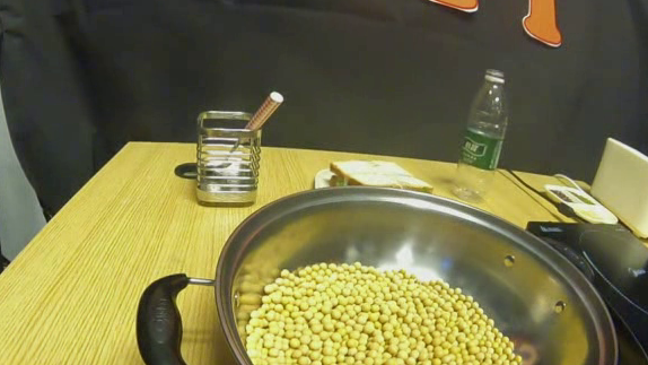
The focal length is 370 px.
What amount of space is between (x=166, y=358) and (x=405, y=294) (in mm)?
223

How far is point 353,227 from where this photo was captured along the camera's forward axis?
0.33 m

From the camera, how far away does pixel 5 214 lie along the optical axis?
541 millimetres

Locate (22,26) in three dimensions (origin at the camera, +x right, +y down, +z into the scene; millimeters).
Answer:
(-550, -383, 464)

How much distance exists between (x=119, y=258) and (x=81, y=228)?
0.247 feet

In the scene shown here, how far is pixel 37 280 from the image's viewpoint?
0.22 metres

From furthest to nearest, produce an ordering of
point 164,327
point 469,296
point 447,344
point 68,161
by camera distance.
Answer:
point 68,161 → point 469,296 → point 447,344 → point 164,327

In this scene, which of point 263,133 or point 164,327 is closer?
point 164,327

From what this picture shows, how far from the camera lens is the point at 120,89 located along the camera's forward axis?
2.047ft

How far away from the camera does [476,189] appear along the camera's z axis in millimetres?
561

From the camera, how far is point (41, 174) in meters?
0.58

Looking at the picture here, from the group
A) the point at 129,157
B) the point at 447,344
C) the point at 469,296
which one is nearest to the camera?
the point at 447,344

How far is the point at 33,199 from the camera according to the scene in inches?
23.58

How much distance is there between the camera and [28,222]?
24.10 inches

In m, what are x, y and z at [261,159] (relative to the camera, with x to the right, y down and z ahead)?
(-0.105, -0.044, 0.605)

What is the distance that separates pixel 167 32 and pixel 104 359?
2.117ft

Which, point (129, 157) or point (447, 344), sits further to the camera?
point (129, 157)

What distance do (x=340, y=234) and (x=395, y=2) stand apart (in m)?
0.58

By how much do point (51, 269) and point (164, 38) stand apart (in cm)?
54.8

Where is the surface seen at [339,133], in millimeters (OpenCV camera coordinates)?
(35, -112, 742)

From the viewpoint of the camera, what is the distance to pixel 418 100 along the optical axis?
0.74 meters

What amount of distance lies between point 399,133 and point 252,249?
0.59 m

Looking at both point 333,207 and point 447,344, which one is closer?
point 447,344
